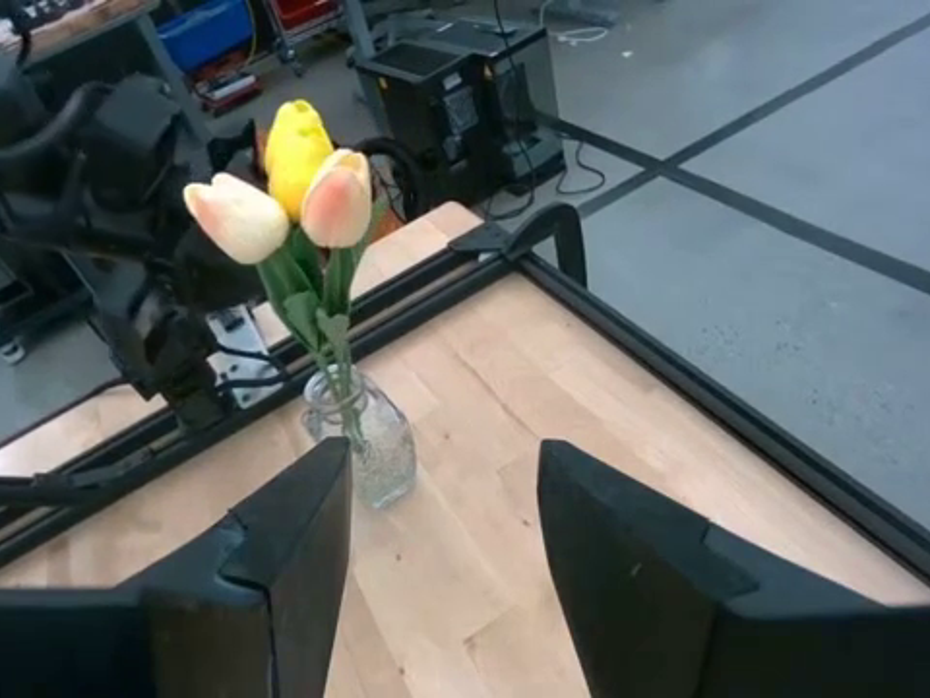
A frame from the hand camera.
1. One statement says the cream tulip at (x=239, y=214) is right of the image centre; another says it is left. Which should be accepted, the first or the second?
the second
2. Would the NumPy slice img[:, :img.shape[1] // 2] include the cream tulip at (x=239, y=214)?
yes
